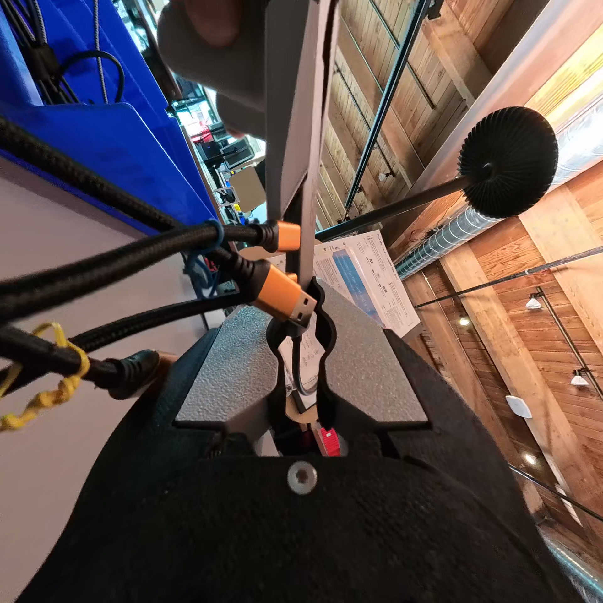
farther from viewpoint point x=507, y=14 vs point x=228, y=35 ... point x=507, y=14
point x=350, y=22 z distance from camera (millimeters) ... 3778
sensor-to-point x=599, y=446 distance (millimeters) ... 2757
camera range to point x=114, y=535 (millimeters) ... 42
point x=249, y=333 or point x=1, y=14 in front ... point x=249, y=333
